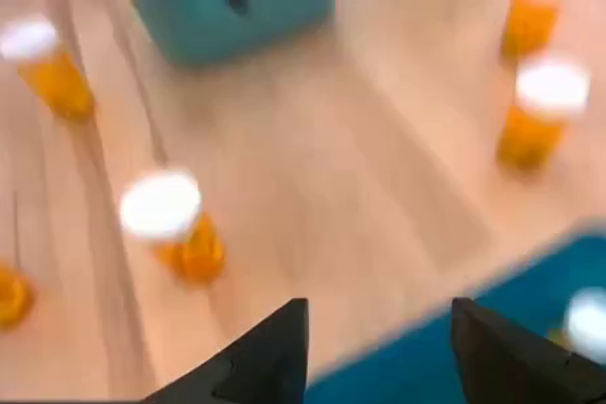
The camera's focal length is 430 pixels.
The axial distance from the jaws to the teal bin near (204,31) is 31 cm.
The side of the gripper that the teal bin is on is the left.
The up/down offset of the teal bin from the tool axis, in the gripper's own frame, is 9 cm up.
